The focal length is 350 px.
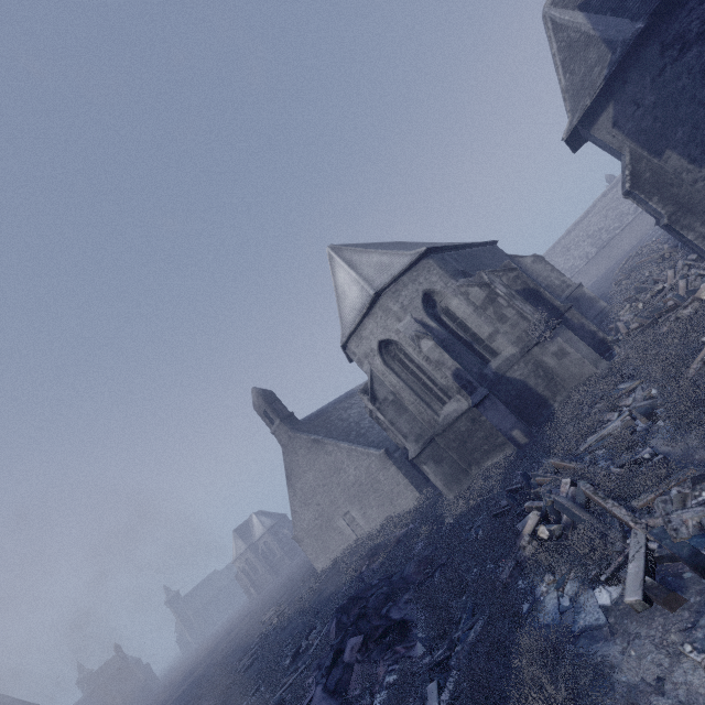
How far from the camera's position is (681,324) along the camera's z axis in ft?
29.8

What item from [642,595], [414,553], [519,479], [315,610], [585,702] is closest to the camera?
[585,702]

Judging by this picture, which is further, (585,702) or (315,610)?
(315,610)

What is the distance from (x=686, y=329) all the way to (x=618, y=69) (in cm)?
1008

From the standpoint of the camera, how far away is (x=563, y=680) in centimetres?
375

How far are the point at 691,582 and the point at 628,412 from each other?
191 inches

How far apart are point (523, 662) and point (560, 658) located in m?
0.46

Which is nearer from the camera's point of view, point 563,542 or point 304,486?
point 563,542

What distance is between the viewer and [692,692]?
9.73 ft

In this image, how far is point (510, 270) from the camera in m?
14.9

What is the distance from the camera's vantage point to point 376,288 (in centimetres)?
1374

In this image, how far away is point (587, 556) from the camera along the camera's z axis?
4.89 metres

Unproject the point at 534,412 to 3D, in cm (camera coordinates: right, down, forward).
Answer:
(619, 204, 1198)

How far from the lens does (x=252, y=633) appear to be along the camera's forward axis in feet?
91.5

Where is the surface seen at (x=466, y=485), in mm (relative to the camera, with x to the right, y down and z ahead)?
(4167, 4851, 12883)

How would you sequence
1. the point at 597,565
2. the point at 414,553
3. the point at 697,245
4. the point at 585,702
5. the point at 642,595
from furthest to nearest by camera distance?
1. the point at 697,245
2. the point at 414,553
3. the point at 597,565
4. the point at 642,595
5. the point at 585,702

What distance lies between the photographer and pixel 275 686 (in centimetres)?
1145

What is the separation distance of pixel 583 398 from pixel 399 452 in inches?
452

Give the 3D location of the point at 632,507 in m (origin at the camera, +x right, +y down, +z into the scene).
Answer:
(4.10, 2.26, 5.15)

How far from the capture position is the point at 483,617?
18.6 feet

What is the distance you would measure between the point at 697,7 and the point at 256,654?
102 feet

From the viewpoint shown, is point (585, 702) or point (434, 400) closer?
point (585, 702)

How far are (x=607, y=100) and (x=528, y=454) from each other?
43.6 ft
